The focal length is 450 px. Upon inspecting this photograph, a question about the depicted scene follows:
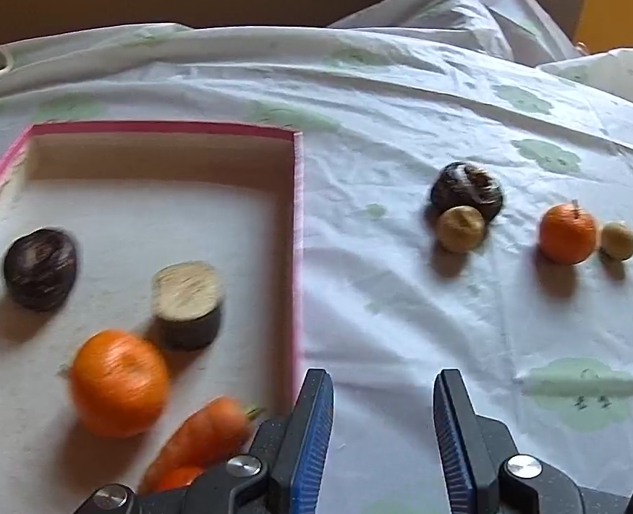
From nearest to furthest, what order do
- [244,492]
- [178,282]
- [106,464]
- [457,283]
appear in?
[244,492] < [106,464] < [178,282] < [457,283]

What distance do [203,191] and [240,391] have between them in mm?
126

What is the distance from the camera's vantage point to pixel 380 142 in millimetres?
310

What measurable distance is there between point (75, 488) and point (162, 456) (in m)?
0.04

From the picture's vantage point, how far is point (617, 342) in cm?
21.2

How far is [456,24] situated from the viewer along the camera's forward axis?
574 mm

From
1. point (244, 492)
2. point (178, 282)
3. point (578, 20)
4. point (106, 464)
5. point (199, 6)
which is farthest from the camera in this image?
point (199, 6)

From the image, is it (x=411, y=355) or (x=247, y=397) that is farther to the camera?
(x=411, y=355)

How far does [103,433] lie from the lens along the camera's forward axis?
0.14m

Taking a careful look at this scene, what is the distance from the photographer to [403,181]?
0.28 metres

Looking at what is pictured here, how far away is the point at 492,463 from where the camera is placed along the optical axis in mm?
75

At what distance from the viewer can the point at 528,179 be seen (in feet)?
1.00

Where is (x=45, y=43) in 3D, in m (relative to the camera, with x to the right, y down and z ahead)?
(-0.314, -0.235, 0.390)

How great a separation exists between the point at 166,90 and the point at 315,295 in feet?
0.73

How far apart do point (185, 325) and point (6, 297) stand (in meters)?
0.11

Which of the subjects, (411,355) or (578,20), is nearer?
(411,355)

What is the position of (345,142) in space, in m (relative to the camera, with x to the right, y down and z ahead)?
(0.019, -0.081, 0.305)

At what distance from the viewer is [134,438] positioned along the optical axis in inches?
6.30

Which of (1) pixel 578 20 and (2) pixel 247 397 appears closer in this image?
(2) pixel 247 397

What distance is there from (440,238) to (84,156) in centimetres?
22.9

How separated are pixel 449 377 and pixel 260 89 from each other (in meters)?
0.30

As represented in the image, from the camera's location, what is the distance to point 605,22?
84.3 centimetres

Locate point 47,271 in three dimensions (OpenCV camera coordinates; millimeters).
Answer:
(-128, 6, 182)
